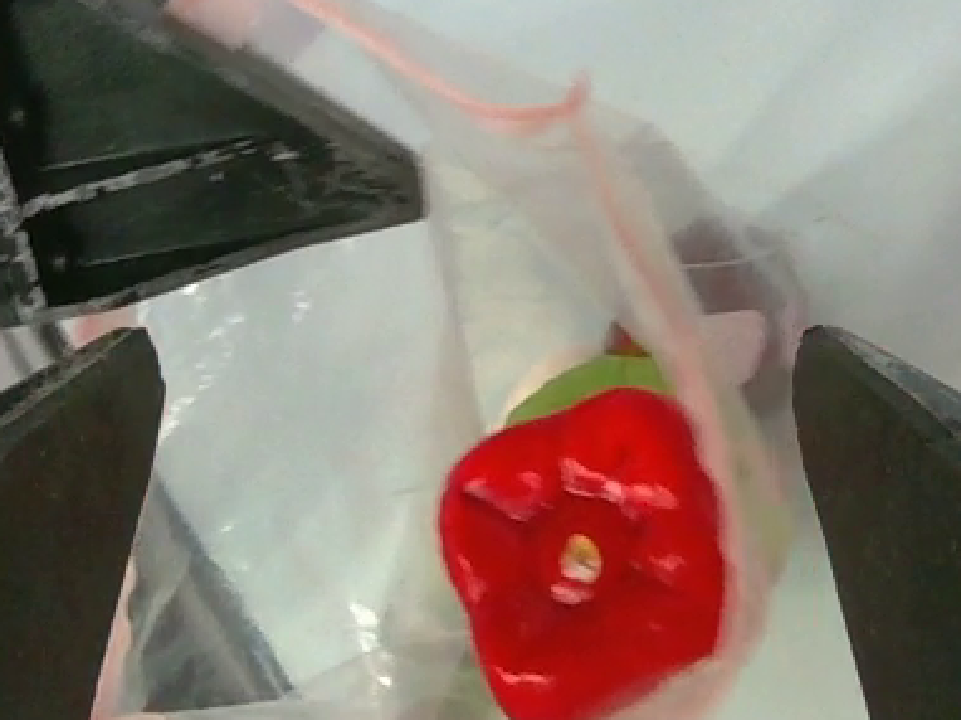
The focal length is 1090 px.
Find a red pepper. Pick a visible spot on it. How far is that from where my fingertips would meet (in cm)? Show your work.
Where the fingertips would meet: pixel (475, 353), depth ≈ 14.9 cm
Red pepper: pixel (577, 502), depth ≈ 25.8 cm
Forward = object depth − fingertip depth = 25.8 − 14.9 = 10.9 cm
Right of the fingertips ≈ 2.4 cm
Down from the fingertips ≈ 4.8 cm
Distance = √(forward² + right² + down²) = √(10.9² + 2.4² + 4.8²) = 12.1 cm
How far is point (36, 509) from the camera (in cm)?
10.8
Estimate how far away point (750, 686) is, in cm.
39.0
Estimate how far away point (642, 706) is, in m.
0.244
